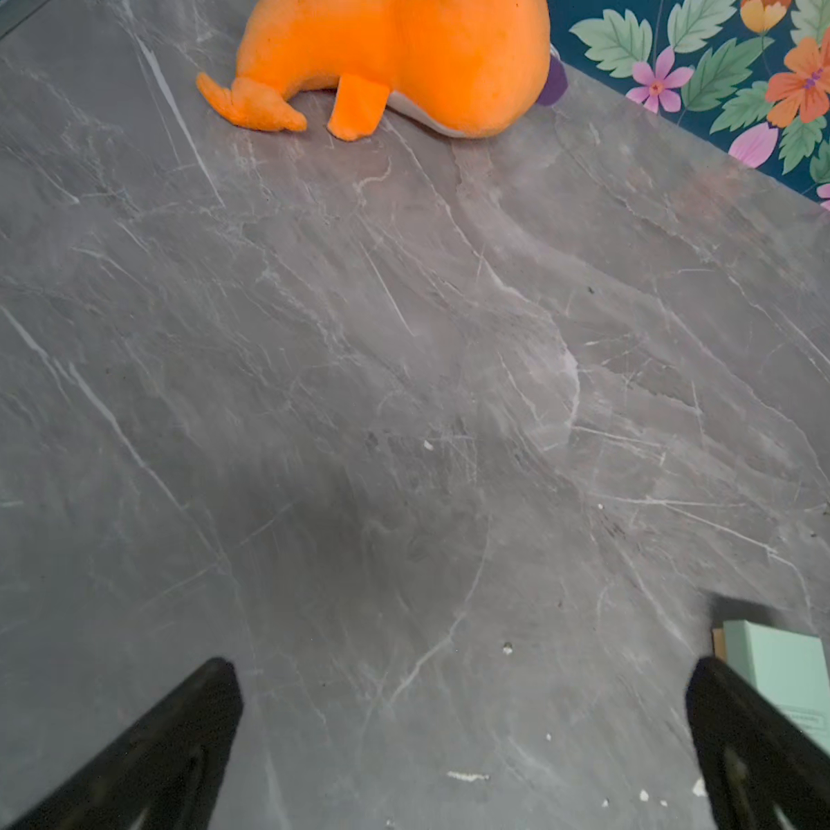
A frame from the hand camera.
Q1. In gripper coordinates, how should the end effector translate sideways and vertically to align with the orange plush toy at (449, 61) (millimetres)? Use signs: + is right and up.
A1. -13, 141

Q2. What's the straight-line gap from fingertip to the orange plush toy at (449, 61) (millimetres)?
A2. 322

